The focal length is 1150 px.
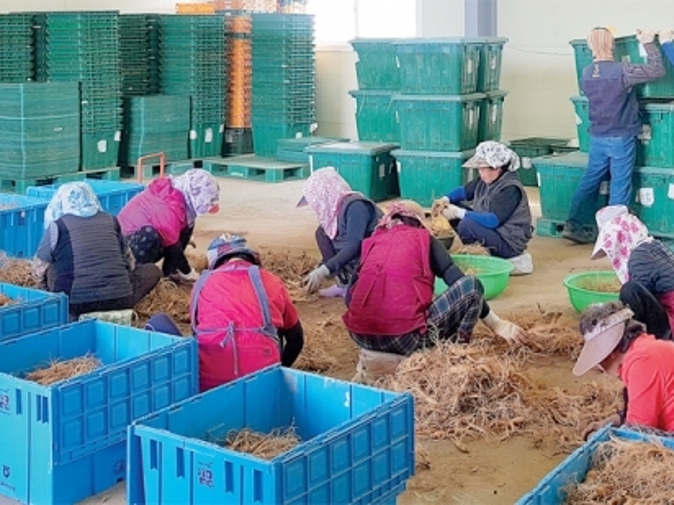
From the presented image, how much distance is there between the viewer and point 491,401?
531cm

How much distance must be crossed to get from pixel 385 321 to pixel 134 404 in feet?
5.36

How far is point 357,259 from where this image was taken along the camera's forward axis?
6.98m

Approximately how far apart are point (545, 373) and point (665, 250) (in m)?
0.94

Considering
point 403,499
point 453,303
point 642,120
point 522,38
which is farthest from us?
point 522,38

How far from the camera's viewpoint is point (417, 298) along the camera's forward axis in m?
5.66

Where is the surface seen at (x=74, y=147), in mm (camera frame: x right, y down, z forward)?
(-2891, -1153, 12736)

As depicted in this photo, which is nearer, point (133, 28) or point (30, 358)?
point (30, 358)

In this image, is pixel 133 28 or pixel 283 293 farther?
pixel 133 28

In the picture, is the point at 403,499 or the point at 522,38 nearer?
the point at 403,499

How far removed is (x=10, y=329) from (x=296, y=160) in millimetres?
8922

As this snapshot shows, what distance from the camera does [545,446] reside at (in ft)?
16.4

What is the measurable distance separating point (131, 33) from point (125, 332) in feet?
31.5

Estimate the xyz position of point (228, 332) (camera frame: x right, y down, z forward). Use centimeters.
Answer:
(-46, 34, 489)

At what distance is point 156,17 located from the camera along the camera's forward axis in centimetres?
1421

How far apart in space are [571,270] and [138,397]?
192 inches

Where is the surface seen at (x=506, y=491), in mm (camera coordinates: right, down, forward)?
(669, 943, 4553)

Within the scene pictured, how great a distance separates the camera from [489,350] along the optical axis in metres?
5.98

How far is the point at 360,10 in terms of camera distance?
1562 cm

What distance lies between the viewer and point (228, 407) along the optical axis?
4105mm

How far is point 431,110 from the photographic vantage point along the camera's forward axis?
36.0 ft

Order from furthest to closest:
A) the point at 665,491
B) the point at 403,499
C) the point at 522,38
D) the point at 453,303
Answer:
the point at 522,38, the point at 453,303, the point at 403,499, the point at 665,491

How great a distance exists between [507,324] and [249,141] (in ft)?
30.8
